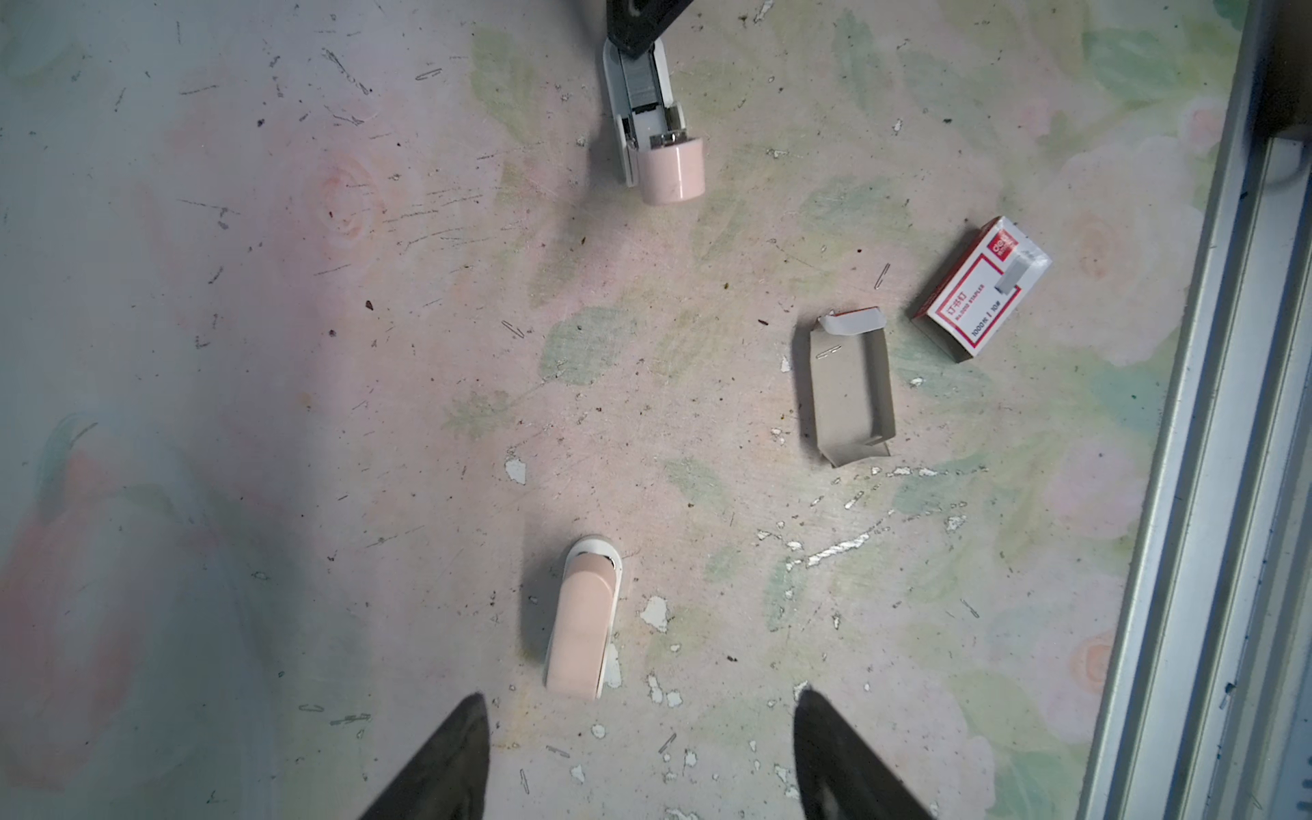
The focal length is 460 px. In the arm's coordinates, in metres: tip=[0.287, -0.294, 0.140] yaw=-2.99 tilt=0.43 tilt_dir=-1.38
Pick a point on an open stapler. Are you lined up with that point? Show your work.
Open stapler: at (667, 169)
Where the gripper would land: (638, 546)
Offset right in the picture ≈ 0.012 m
Offset up in the picture ≈ 0.152 m
Picture right, in the arm's axes = (cos(yaw), sin(yaw)) = (cos(-2.99), sin(-2.99)) = (-0.989, -0.151)
Picture up, in the arm's axes = (-sin(yaw), cos(yaw)) = (0.151, -0.989)
Move = offset right · picture right + offset up · picture up = 0.012 · (-0.989, -0.151) + 0.152 · (0.151, -0.989) = (0.011, -0.152) m
Goal = tip + move = (0.287, -0.294) + (0.011, -0.152) = (0.298, -0.446) m
Length of the move = √(0.011² + (-0.152)²) = 0.152 m
Lined up (within 0.02 m)? 0.152 ≥ 0.02, so no
